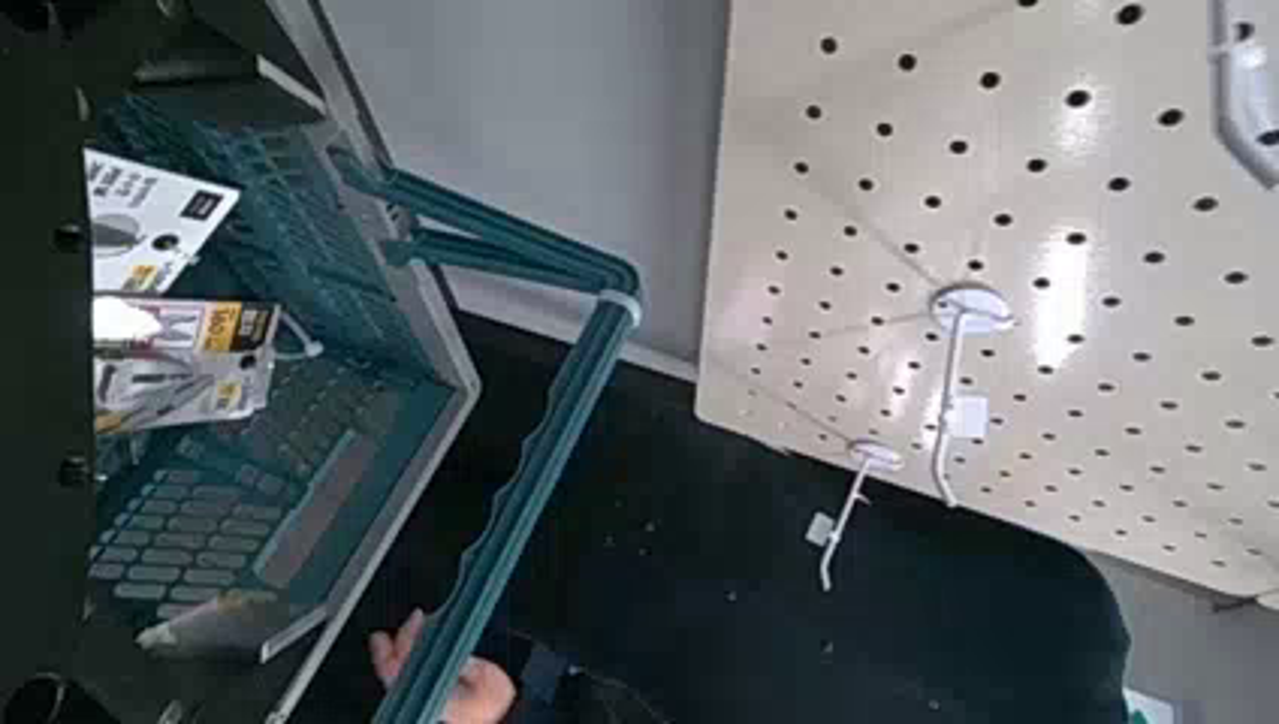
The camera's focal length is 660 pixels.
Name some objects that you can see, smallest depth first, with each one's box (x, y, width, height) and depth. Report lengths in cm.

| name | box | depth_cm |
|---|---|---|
| white pegboard | [697, 0, 582, 594] | 24.2 |
| white blister package | [94, 296, 187, 138] | 30.5 |
| white metal pegboard hook | [932, 284, 82, 223] | 31.5 |

